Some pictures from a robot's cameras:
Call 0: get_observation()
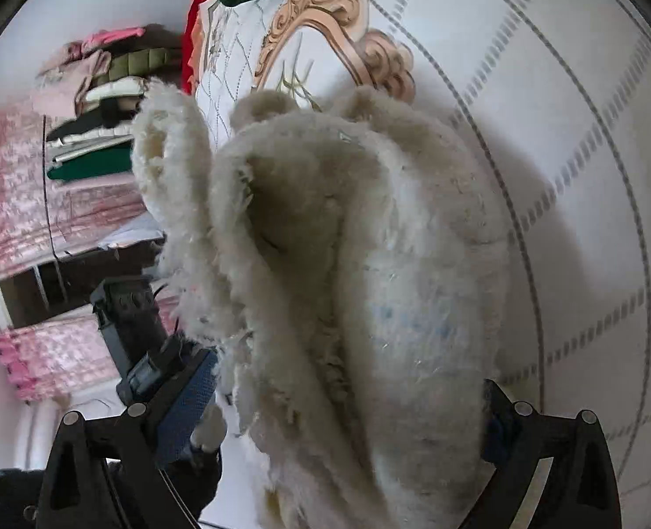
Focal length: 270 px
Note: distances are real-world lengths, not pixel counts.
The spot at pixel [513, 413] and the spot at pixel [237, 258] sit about 9.7 cm from each other.
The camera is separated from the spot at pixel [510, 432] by 5.5 cm.
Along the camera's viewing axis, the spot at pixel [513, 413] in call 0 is 5.9 cm out.
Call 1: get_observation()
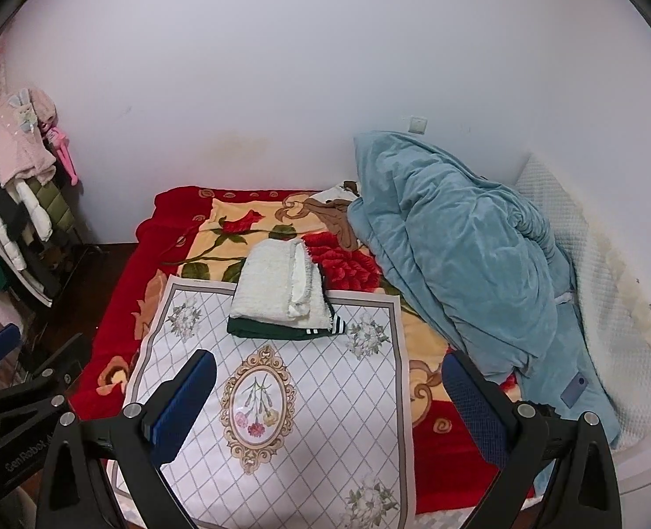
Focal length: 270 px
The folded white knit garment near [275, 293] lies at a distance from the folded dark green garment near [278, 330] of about 11.2 cm.
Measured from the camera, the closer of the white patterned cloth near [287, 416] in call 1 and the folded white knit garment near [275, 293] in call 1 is the white patterned cloth.
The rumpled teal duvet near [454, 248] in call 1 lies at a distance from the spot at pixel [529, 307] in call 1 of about 28.5 cm.
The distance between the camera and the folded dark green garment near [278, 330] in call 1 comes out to 76.5 cm.
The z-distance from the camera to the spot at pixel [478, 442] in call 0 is 6.2 cm.
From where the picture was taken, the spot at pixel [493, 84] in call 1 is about 87.0 cm away.
